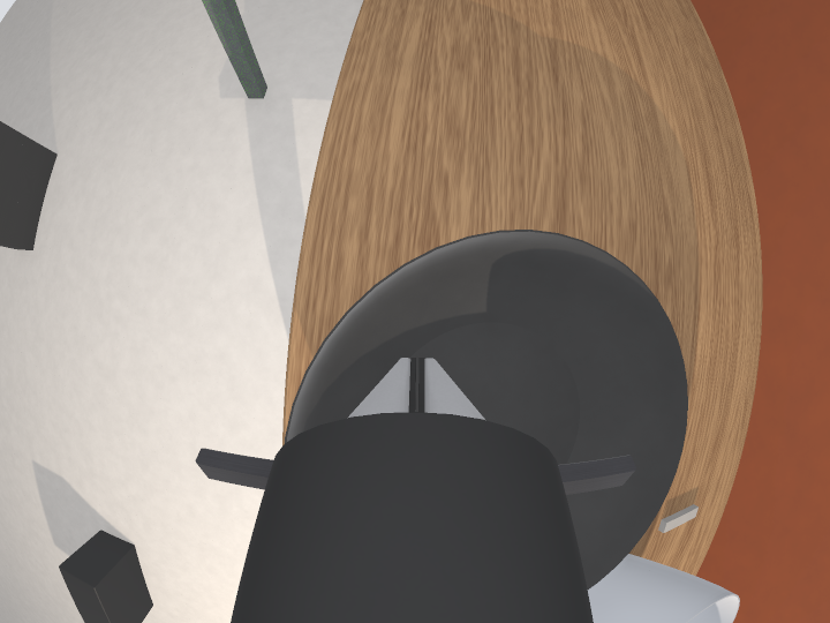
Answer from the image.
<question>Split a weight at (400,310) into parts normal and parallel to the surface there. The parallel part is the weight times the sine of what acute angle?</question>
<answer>About 49 degrees.</answer>
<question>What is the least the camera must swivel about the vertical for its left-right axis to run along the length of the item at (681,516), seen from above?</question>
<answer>About 1 degree.</answer>
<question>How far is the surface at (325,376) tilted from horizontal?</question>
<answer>About 65 degrees.</answer>
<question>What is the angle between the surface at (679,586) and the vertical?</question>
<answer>About 9 degrees.</answer>
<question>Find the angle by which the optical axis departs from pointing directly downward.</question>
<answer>About 8 degrees.</answer>
